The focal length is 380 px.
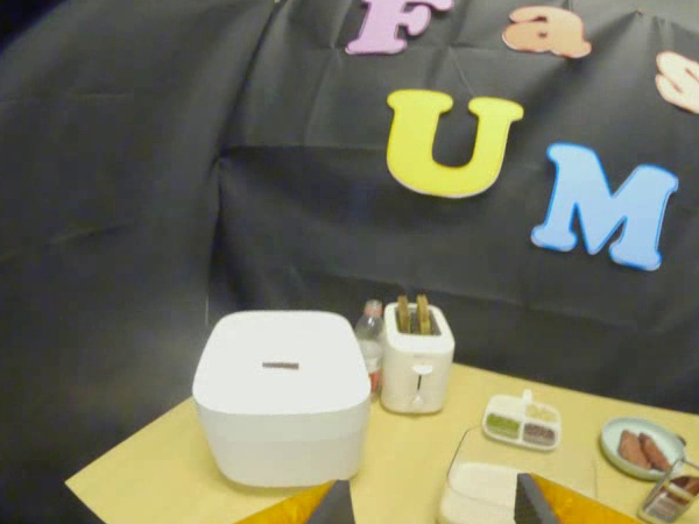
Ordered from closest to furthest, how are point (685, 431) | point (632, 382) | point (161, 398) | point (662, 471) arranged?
point (662, 471), point (685, 431), point (632, 382), point (161, 398)

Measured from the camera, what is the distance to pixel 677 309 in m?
0.68

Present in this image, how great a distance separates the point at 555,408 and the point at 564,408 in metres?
0.03

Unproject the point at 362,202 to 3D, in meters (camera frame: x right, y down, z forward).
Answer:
(0.032, -0.188, 1.015)

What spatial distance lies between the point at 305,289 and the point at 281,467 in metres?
0.71

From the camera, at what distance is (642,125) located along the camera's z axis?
0.66 m

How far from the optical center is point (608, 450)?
1.667 ft

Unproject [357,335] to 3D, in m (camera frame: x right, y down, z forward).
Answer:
(0.013, 0.169, 0.738)

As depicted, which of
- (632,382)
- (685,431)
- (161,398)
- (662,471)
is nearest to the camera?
(662,471)

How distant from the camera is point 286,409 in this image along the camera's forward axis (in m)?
0.43

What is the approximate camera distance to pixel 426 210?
952 mm

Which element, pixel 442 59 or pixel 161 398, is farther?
pixel 161 398

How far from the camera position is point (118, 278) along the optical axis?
890mm

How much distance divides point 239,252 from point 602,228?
1.06 m

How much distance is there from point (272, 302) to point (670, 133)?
1273 mm

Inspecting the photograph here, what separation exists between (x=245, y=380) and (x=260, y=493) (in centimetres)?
21.5

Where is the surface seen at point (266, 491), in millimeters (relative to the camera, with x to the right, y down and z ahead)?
(-154, 389, 467)

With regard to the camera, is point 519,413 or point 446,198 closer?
point 519,413

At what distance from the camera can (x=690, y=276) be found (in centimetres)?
65.5

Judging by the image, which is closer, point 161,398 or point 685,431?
point 685,431

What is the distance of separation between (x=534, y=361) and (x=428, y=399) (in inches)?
16.08

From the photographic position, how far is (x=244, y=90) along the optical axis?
3.643 ft

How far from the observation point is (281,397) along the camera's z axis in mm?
449
